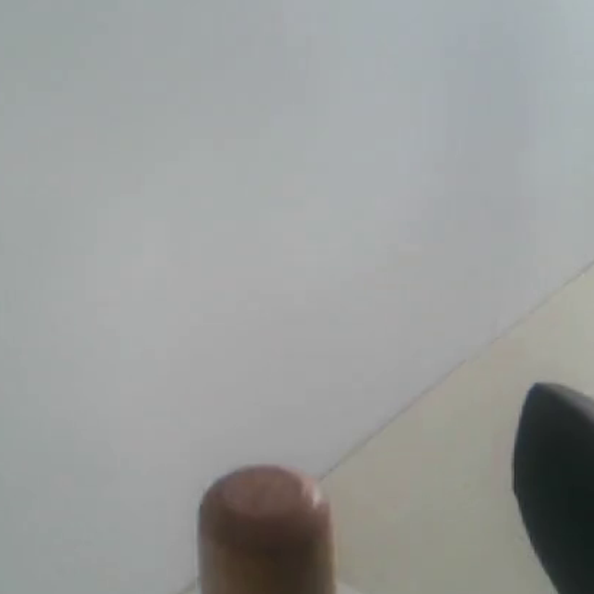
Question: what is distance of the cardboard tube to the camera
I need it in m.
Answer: 0.12 meters

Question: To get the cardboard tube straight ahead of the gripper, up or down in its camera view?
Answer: down

